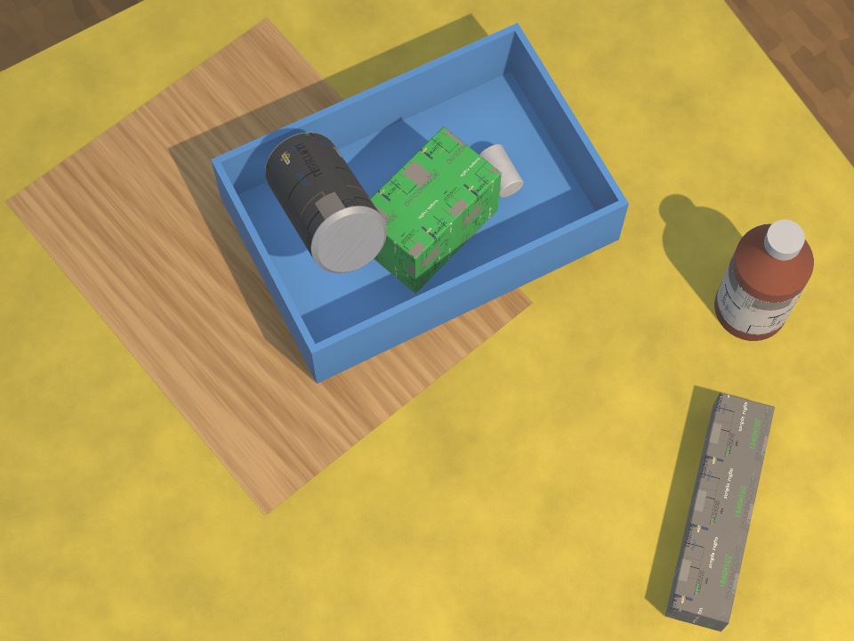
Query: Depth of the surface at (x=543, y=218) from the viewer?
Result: 4.9 feet
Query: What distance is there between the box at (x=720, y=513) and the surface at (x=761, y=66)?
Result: 1.5 feet
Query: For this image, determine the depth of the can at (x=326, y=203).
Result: 4.4 feet
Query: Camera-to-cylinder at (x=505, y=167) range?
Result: 4.9 feet
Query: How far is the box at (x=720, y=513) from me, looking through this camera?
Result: 4.5 feet
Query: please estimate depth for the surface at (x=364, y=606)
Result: 4.5 feet
